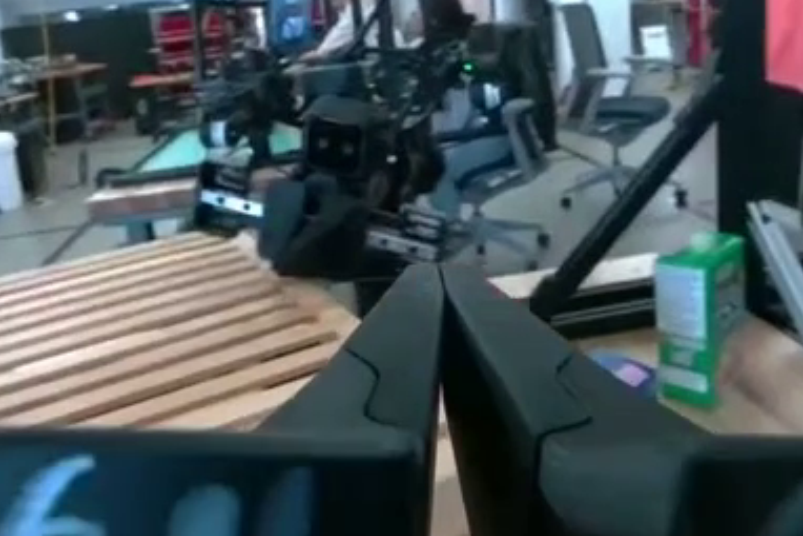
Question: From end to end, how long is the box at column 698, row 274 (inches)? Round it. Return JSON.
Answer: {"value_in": 5}

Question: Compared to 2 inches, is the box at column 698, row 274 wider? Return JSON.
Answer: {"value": true}

